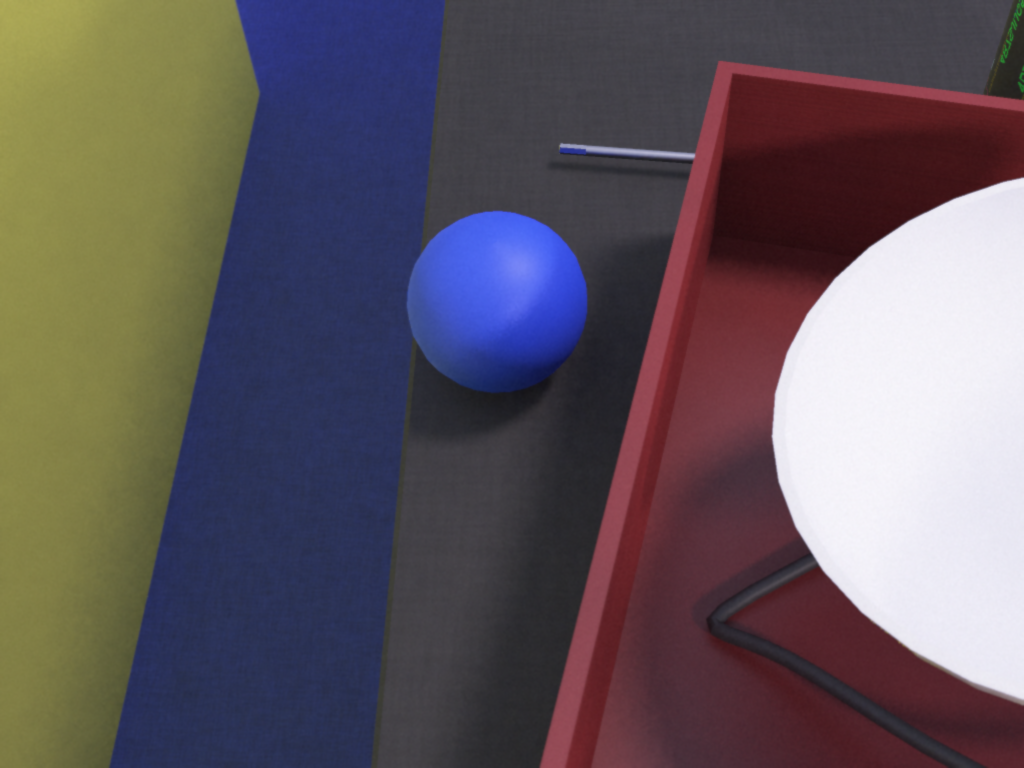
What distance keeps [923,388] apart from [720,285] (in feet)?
0.352

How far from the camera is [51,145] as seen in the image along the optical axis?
38.15 inches

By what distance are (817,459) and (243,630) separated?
0.923 meters

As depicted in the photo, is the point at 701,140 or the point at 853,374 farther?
the point at 701,140

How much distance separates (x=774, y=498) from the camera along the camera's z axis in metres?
0.379

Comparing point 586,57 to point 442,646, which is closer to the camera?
point 442,646

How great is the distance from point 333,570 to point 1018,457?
929mm

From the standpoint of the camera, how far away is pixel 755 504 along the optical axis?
37.8 cm

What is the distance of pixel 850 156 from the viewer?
400mm

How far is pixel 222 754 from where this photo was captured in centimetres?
108.4

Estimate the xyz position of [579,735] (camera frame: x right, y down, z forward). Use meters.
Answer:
(0.015, 0.078, 0.279)

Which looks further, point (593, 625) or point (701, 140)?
point (701, 140)

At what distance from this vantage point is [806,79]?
1.257ft

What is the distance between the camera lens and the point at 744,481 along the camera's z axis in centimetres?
38.3

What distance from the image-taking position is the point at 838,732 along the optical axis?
1.098 ft

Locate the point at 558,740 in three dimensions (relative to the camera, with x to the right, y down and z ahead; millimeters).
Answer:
(10, 75, 263)

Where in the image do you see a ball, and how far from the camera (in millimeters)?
(497, 302), 368 millimeters

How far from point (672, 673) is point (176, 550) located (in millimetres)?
939
